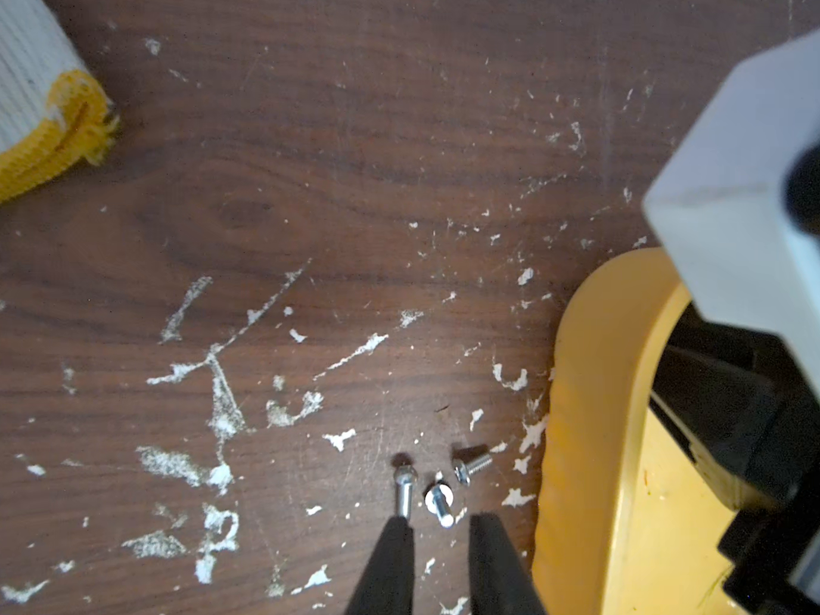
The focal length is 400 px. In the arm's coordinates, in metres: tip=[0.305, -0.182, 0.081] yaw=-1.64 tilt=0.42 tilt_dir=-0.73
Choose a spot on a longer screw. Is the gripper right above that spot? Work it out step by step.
Longer screw: at (405, 473)
Going straight down, the gripper lands at: (389, 418)
Gap right in the image ~ 0.004 m
Gap up in the image ~ -0.020 m
Image right, in the arm's axes = (cos(yaw), sin(yaw)) = (cos(-1.64), sin(-1.64)) = (-0.069, -0.998)
Image up, in the arm's axes = (-sin(yaw), cos(yaw)) = (0.998, -0.069)
Move = gap right * image right + gap up * image up = 0.004 * (-0.069, -0.998) + (-0.020) * (0.998, -0.069) = (-0.020, -0.003) m
Target = tip + move = (0.305, -0.182) + (-0.020, -0.003) = (0.285, -0.185) m
Length of the move = sqrt((-0.020)**2 + (-0.003)**2) = 0.02022 m
Lined up (within 0.02 m)? 0.02022 >= 0.02, so no
